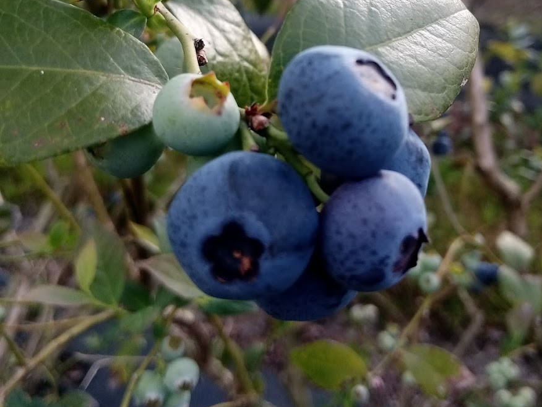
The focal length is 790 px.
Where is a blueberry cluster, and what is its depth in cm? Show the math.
Location: (279, 205)
Edge pixels: (221, 297), (403, 91)
Apparent span = √((403 − 221)² + (297 − 91)²) = 275 px
Actual span ≈ 3.0 cm
Distance from the camera = focal length × actual span ÷ apparent span = 790 × 3.0 ÷ 275 = 8.6 cm
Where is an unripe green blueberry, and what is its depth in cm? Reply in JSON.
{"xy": [196, 113], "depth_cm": 8.4}
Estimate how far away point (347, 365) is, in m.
0.232
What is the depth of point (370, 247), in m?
0.086
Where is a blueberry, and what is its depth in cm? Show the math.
Location: (243, 226)
Edge pixels: (177, 260), (309, 192)
Apparent span = √((309 − 177)² + (260 − 192)²) = 148 px
Actual span ≈ 1.6 cm
Distance from the camera = focal length × actual span ÷ apparent span = 790 × 1.6 ÷ 148 = 8.5 cm
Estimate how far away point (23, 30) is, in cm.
9.1
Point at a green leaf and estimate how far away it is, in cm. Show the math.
Location: (387, 35)
Edge pixels: (289, 13), (476, 54)
Apparent span = √((476 − 289)² + (54 − 13)²) = 191 px
Actual span ≈ 2.5 cm
Distance from the camera = focal length × actual span ÷ apparent span = 790 × 2.5 ÷ 191 = 10.3 cm
